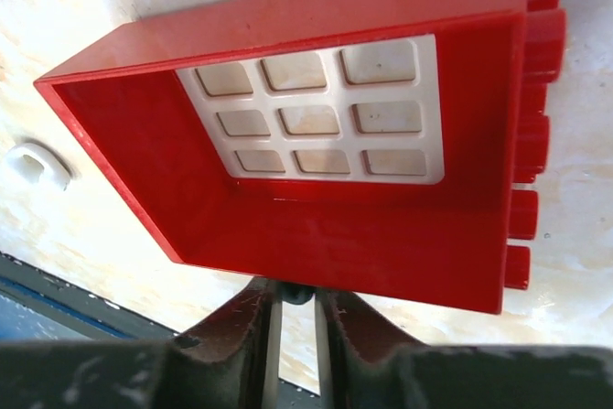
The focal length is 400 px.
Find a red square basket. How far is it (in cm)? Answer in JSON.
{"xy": [400, 234], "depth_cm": 10.6}
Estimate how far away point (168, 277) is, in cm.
22.8
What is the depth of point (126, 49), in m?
0.09
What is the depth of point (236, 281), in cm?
20.1
